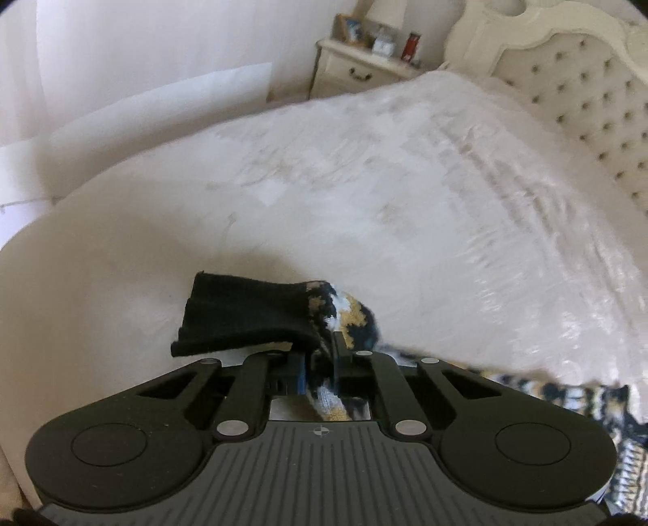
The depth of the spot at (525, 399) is 6 centimeters.
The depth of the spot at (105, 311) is 16 centimeters.
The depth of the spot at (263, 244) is 22 centimeters.
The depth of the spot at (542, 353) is 25 centimeters.
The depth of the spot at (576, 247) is 43 centimeters.
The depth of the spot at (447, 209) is 34 centimeters.
